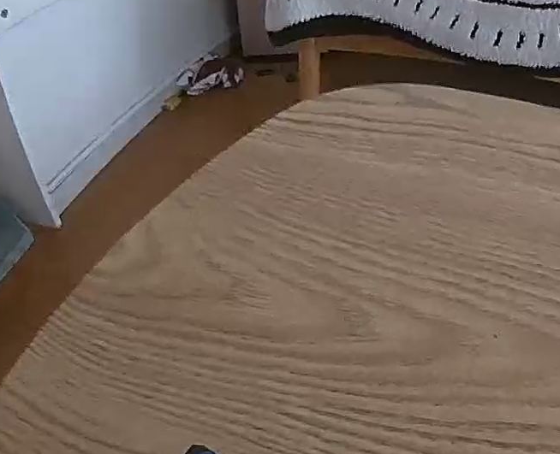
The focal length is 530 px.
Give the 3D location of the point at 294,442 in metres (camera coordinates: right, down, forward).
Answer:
(0.002, 0.069, 0.160)

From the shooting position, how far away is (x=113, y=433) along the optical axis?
0.568 feet

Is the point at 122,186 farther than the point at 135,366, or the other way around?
the point at 122,186

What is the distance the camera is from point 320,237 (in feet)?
0.77

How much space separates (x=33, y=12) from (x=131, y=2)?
288 mm

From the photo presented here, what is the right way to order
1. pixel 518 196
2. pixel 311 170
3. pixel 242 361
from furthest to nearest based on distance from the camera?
pixel 311 170 > pixel 518 196 > pixel 242 361

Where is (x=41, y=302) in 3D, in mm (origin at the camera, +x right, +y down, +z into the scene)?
(-444, 117, 886)

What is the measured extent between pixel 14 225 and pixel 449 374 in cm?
107.7

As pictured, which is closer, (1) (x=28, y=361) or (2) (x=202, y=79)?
(1) (x=28, y=361)

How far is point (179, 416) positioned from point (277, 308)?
58 mm

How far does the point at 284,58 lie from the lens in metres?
1.51

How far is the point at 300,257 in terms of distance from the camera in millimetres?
226

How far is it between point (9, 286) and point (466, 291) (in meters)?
0.97

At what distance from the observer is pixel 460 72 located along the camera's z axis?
81.2 centimetres

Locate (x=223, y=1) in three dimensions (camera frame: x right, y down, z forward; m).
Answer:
(-0.195, -0.651, 1.432)

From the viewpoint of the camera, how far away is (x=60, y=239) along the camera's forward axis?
1015mm

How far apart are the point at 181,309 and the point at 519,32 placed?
0.69 m

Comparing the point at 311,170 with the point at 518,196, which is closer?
the point at 518,196

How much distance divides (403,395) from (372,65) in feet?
2.71

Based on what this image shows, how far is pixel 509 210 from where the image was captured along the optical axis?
230 mm

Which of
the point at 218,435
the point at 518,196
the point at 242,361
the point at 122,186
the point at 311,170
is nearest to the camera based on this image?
the point at 218,435

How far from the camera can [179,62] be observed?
1341 millimetres

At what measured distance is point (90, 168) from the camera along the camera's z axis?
113.4cm
